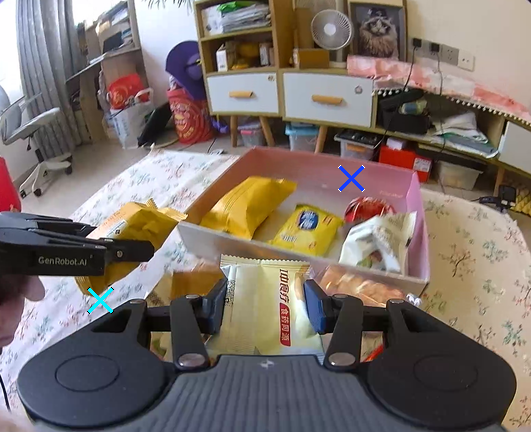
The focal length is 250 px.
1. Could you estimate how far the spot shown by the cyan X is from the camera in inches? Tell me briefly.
Somewhere near 9.3 in.
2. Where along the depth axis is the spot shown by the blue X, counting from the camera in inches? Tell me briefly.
13.8 in or so.
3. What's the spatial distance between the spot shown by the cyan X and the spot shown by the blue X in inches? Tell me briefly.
14.4 in or so.
